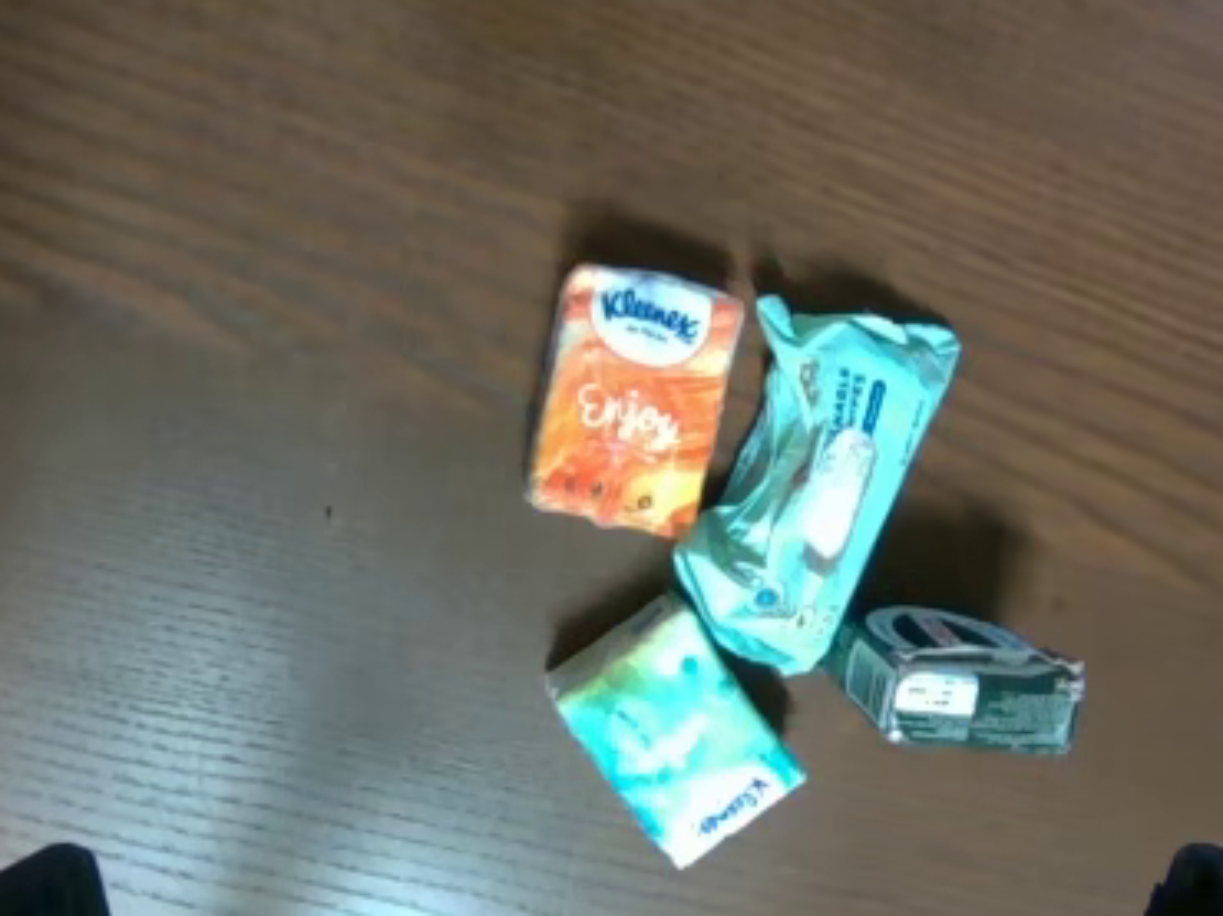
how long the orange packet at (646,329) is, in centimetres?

7.5cm

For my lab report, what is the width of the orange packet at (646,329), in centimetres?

5.1cm

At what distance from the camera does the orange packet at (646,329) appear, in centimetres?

31.3cm

